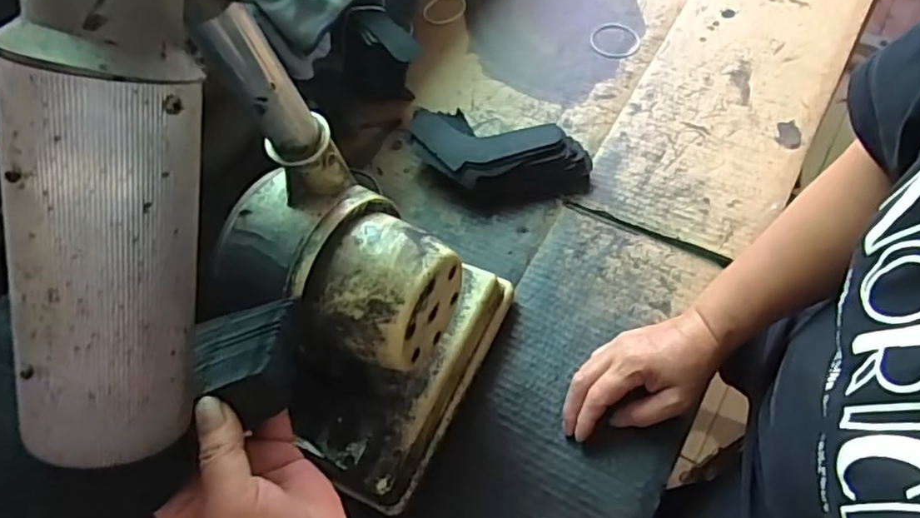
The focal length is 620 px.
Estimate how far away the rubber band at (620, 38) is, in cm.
74.9
